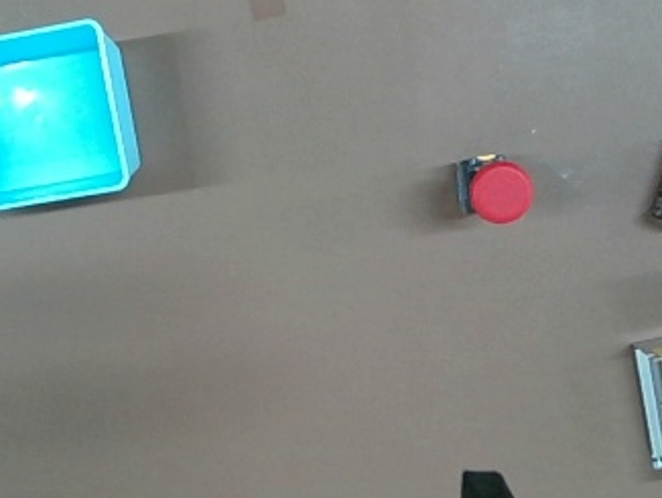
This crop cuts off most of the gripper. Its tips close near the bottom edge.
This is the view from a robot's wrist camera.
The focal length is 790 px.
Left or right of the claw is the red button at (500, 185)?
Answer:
right
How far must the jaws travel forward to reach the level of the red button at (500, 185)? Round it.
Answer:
~0.33 m
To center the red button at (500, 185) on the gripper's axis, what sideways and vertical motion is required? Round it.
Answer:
right 0.14 m; up 0.04 m
